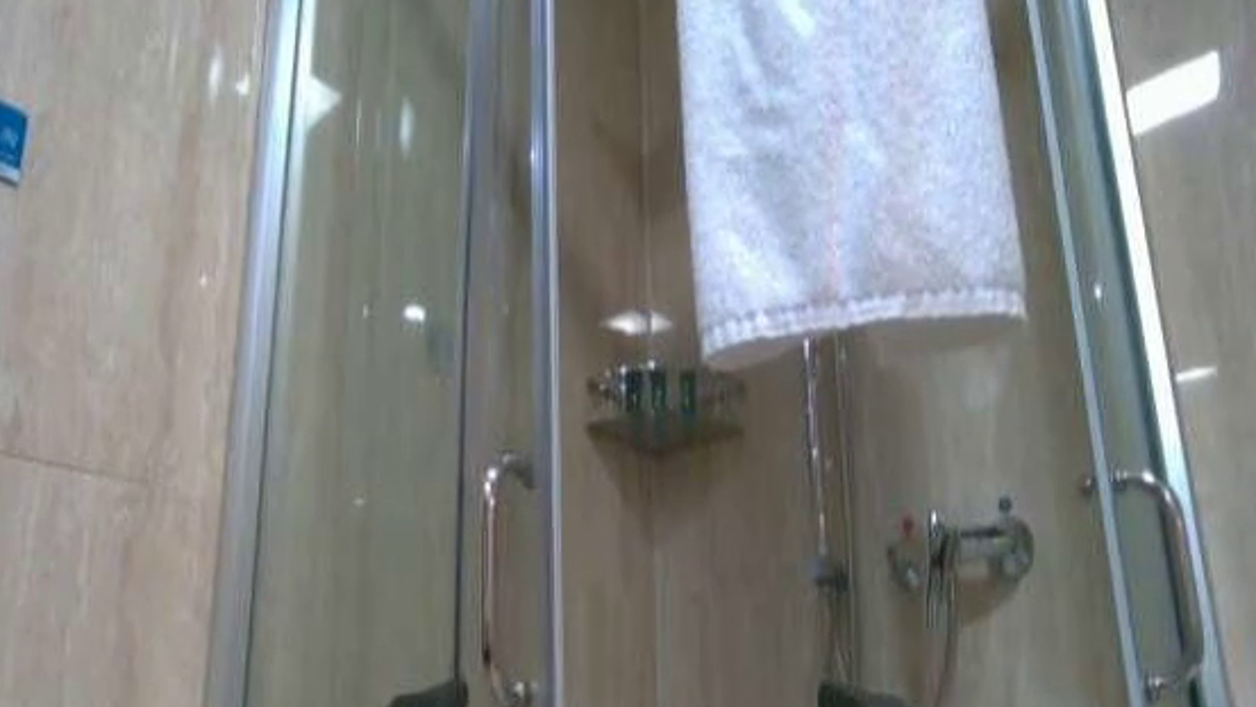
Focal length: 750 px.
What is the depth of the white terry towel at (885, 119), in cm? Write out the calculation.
Physical size ≈ 20.8 cm
Opposite edges: (686, 135), (998, 111)
Size in pixels = √((998 − 686)² + (135 − 111)²) = 313 px
Depth = focal length × physical size / size in pixels = 750 × 20.8 / 313 = 49.8 cm
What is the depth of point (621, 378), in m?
1.411
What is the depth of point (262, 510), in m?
0.817
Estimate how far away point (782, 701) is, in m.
1.248
